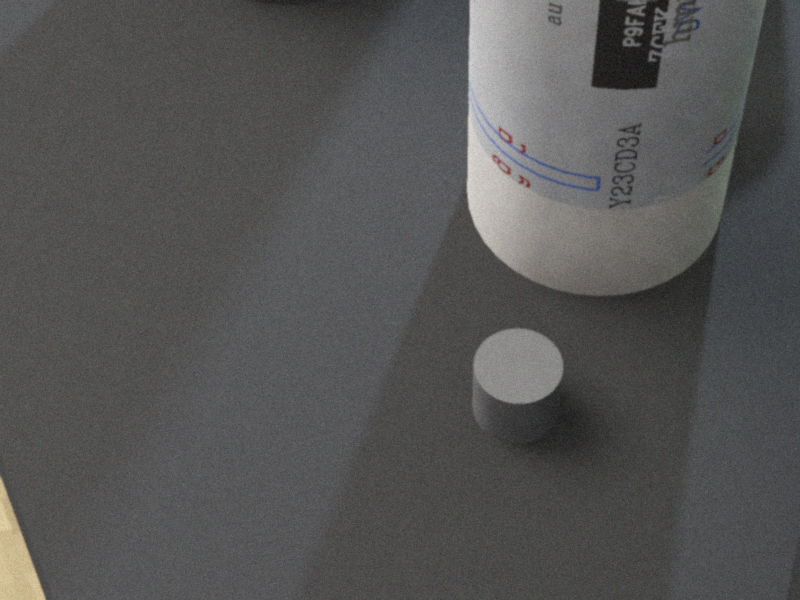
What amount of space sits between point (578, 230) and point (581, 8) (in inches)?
3.32

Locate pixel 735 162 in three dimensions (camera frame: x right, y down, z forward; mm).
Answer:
(101, -42, 531)

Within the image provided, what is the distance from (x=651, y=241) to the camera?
486 millimetres

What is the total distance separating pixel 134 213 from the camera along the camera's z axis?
20.65 inches

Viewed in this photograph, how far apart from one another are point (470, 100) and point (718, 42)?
82 mm

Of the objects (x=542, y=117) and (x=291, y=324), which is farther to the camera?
(x=291, y=324)

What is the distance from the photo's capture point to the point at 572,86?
43.4cm

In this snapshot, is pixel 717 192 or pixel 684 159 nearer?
pixel 684 159

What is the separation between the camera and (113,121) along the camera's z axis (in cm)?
54.6

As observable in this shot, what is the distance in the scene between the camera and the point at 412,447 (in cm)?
47.6

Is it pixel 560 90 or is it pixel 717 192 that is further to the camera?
pixel 717 192

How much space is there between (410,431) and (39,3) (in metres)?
0.20

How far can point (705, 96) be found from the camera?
0.44 metres

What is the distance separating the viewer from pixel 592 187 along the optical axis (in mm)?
464

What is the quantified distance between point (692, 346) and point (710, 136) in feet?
0.21

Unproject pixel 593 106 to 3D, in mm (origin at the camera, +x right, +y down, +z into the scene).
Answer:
(48, -48, 438)

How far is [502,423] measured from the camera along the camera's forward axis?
0.47 metres

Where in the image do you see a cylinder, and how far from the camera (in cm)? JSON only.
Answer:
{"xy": [517, 385], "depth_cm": 46.3}
